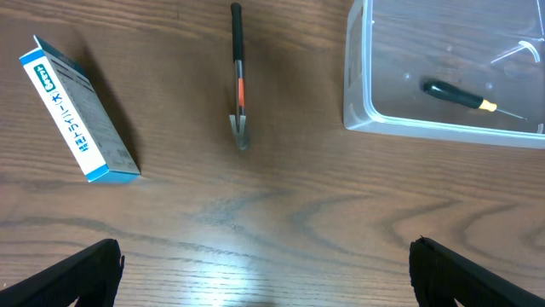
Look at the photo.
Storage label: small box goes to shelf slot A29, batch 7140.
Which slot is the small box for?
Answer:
Shelf slot A29
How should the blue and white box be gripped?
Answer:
Gently by its sides, without crushing
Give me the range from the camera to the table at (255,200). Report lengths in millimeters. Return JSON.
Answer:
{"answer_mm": 328}
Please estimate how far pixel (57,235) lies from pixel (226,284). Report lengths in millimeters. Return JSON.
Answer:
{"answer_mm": 195}
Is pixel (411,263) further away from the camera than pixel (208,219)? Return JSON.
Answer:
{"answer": false}
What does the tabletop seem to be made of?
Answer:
The tabletop seems to be made of wood.
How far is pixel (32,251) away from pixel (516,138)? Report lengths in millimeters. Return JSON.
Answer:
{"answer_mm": 527}
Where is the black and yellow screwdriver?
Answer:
In the clear tub
